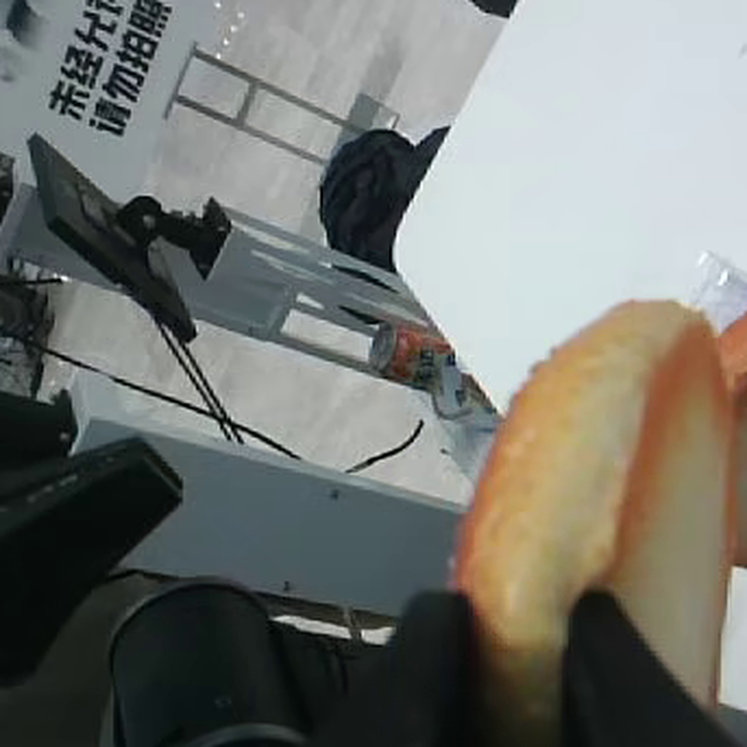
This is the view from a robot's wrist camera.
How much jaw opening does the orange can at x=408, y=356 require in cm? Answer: 8.1
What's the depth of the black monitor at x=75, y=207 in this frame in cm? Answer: 104.2
